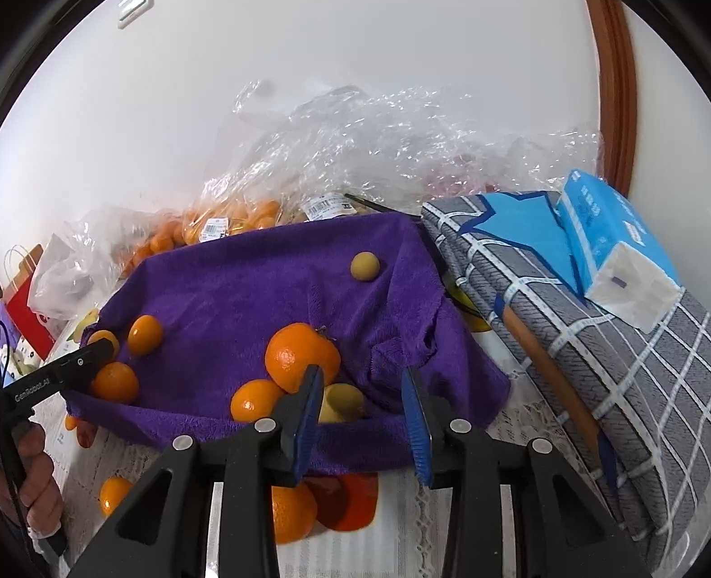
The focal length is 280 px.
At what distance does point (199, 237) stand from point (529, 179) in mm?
467

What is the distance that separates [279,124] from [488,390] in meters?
0.402

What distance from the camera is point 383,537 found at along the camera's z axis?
0.300 feet

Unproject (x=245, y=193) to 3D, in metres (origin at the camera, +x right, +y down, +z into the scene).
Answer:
(-0.153, -0.135, 0.350)

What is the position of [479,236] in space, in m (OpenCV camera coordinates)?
(0.087, -0.037, 0.179)

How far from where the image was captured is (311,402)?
9.0 centimetres

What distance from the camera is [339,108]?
322mm

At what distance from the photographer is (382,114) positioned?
1.043 ft

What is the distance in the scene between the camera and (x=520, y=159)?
1.047 feet

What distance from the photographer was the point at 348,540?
92mm

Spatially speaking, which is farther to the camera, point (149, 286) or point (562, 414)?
point (149, 286)

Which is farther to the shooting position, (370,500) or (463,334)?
(463,334)

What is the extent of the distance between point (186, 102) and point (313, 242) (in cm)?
34.9

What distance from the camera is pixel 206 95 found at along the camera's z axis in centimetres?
30.9

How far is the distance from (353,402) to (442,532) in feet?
0.271

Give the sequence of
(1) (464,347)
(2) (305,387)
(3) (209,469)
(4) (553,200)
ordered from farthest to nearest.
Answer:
(4) (553,200) → (1) (464,347) → (2) (305,387) → (3) (209,469)

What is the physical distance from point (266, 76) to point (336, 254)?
11.80 inches

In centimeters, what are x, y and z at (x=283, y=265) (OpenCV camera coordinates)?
(-7.3, -2.4, 27.3)

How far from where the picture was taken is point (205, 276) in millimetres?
281

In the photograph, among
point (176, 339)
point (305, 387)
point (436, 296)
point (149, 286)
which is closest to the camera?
point (305, 387)

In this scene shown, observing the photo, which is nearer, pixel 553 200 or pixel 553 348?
pixel 553 348

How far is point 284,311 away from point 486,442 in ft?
0.606

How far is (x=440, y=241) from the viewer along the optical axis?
0.738 ft
